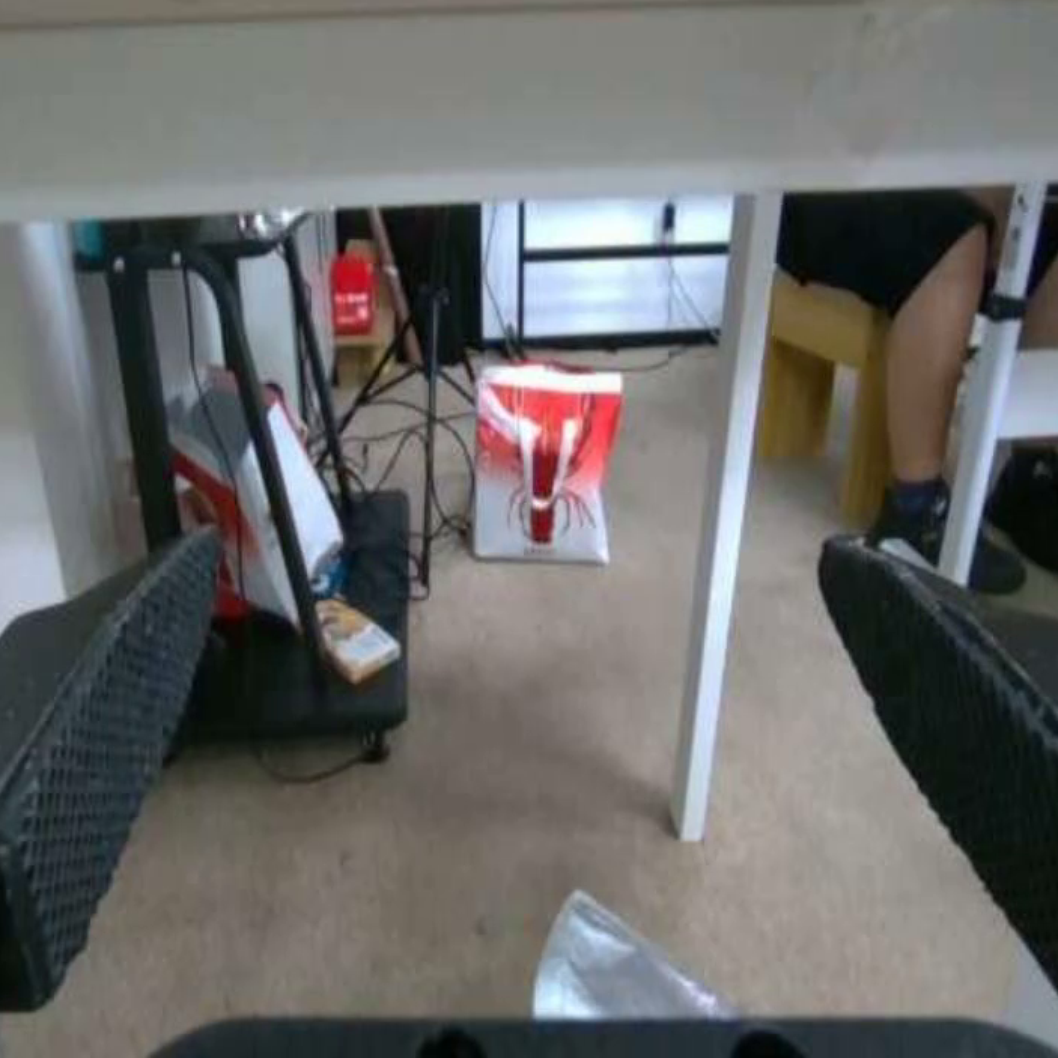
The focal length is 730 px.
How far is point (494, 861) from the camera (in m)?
0.981
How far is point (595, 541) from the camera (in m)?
1.613
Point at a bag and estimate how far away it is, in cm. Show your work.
Location: (544, 416)
Edges: (475, 459), (606, 465)
Span in pixels = sqrt((606 - 475)^2 + (465 - 459)^2) = 131 px
Physical span: about 27.9 cm
Depth = focal length * physical span / span in pixels = 730 * 27.9 / 131 = 155.5 cm
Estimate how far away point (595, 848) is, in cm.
99.4
